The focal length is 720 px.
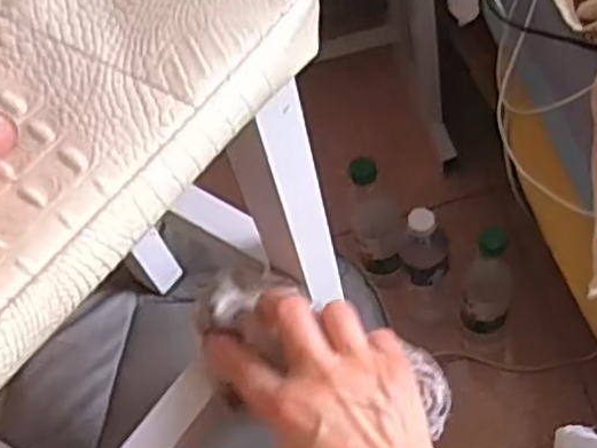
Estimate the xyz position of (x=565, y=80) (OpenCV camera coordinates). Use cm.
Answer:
(27.8, -15.3, 73.2)

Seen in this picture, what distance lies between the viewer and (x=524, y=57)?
0.769 metres

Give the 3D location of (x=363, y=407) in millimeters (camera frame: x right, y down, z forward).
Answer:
(35, 99, 385)

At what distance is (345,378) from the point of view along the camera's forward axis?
1.290 ft

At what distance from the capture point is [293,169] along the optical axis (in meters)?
0.397

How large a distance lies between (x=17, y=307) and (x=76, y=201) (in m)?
0.039

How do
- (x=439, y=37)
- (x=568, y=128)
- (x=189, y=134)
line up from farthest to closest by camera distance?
(x=439, y=37) > (x=568, y=128) > (x=189, y=134)

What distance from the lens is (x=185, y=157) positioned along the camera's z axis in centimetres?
28.0

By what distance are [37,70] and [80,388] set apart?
46.7cm

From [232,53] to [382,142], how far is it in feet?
3.014

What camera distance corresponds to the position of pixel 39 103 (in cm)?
29.3

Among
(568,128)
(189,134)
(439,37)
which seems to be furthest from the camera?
(439,37)

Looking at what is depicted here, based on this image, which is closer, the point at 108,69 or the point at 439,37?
the point at 108,69

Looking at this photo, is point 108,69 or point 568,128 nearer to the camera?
point 108,69

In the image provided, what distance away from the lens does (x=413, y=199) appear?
3.638 feet

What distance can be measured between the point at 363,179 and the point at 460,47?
22.4 cm

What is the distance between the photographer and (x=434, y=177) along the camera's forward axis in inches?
43.81

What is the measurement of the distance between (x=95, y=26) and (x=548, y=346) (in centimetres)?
79.0

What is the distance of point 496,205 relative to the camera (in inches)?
40.99

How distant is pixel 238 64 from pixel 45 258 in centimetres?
9.8

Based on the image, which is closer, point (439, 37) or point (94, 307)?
point (94, 307)

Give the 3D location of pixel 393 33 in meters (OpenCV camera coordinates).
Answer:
(0.160, -0.304, 1.197)

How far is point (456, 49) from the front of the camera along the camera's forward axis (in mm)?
950
